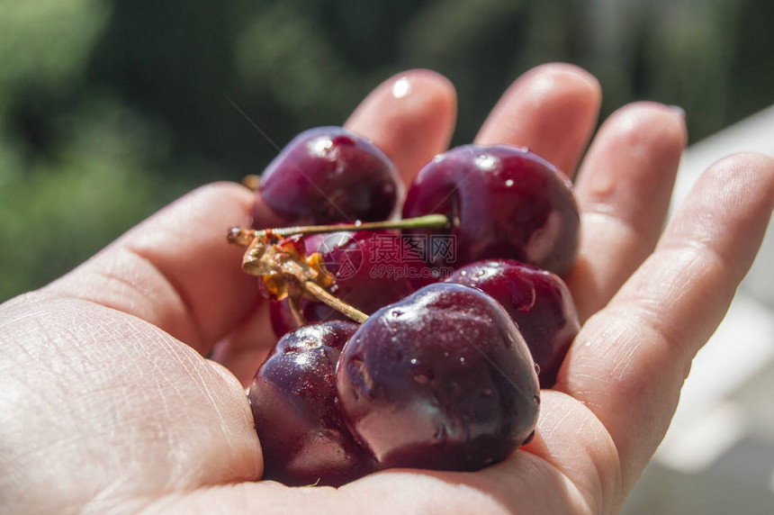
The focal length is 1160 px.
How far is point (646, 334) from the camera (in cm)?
16.2
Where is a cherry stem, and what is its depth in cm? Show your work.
Position in the image: (356, 225)
Edges: (229, 236), (448, 220)
Span in the image = √((448 − 229)² + (236 − 220)²) = 220 px
Real span ≈ 3.3 cm
Distance = focal length × real span / span in the image = 1160 × 3.3 / 220 = 17.4 cm
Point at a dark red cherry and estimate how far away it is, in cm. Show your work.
Position in the image: (439, 382)
Edges: (337, 380), (536, 383)
Span in the image = √((536 − 337)² + (383 − 380)²) = 199 px
Real span ≈ 2.4 cm
Distance = focal length × real span / span in the image = 1160 × 2.4 / 199 = 14.0 cm
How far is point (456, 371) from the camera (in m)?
0.137
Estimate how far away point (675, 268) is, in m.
0.170
